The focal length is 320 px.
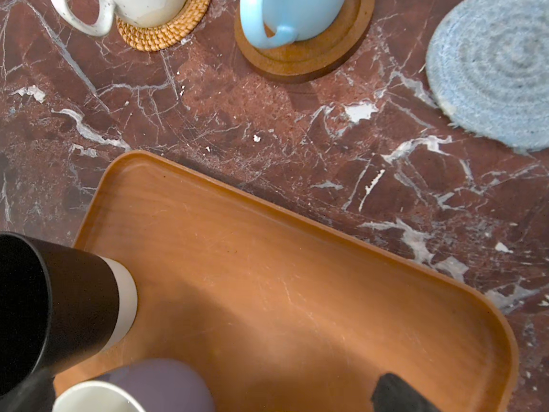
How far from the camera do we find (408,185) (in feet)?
0.798

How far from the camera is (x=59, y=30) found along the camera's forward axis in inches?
12.92

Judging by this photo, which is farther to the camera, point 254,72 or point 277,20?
point 254,72

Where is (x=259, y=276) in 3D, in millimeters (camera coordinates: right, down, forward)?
(-14, 49, 243)

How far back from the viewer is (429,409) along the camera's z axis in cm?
8.4

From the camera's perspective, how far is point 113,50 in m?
0.309

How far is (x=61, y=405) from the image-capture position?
6.27 inches

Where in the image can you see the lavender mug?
[159, 391]

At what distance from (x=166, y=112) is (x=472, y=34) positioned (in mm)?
234

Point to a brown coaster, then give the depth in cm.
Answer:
(318, 57), 25.9 cm

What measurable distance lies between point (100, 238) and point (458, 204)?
0.276 meters

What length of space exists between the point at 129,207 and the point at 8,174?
6.58 inches

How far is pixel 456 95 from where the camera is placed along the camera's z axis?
9.59 inches

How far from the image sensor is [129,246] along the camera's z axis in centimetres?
26.3

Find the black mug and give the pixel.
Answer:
(30, 311)

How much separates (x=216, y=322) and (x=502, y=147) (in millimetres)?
220

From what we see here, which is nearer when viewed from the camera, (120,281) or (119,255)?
(120,281)

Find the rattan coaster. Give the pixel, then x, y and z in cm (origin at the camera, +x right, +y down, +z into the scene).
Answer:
(174,32), at (-9.6, -15.5, 29.3)

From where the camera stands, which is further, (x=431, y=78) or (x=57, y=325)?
(x=431, y=78)

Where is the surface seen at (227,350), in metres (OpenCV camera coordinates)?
(-0.036, 0.099, 0.237)

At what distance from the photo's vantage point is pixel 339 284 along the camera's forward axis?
0.235 metres
